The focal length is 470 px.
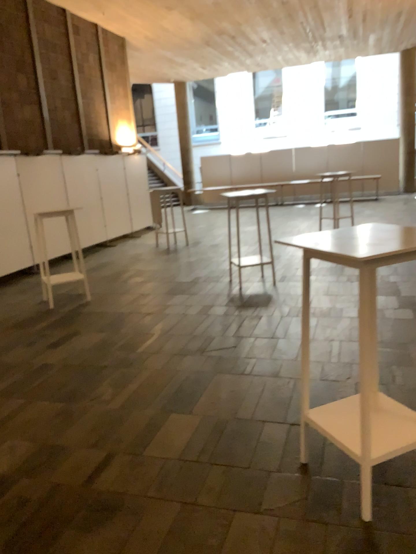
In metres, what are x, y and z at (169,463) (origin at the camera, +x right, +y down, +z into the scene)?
(-0.20, 1.03, 2.50)

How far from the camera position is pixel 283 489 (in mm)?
2227

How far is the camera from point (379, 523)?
2.00m

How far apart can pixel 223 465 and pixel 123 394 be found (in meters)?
1.13

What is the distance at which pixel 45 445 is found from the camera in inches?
109

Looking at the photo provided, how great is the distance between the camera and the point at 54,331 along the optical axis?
4.71 meters

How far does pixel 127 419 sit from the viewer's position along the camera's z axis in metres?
2.99

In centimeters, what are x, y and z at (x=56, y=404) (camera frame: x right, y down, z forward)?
(-105, 93, 326)

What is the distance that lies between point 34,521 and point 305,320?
1743mm

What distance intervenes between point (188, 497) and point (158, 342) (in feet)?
6.95

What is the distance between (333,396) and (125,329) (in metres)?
2.30

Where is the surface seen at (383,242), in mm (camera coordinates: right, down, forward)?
(719, -116, 1906)

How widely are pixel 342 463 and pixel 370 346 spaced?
2.02 ft

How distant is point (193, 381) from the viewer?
3.44 m

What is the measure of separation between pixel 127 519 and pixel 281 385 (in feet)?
4.91

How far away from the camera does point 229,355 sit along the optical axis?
386cm

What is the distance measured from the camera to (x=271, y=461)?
96.6 inches

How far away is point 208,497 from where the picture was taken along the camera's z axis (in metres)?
2.21
